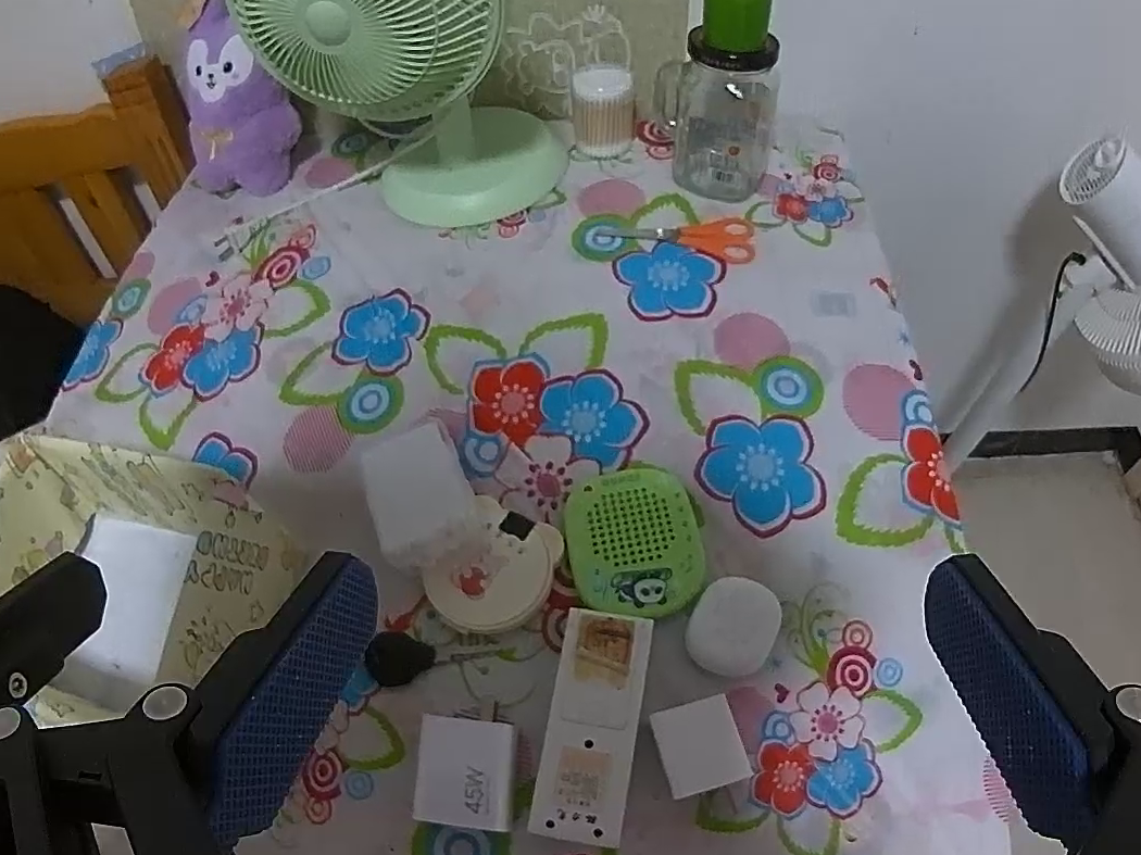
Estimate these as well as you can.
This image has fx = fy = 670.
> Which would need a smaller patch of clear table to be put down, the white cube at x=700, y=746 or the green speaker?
The white cube
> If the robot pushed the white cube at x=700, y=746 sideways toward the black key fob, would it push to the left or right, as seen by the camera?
Left
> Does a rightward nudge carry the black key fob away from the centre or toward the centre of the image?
Toward the centre
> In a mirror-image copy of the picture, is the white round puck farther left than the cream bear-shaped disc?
Yes
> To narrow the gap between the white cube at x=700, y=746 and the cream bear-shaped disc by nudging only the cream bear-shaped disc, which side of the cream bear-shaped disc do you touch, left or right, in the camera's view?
Left
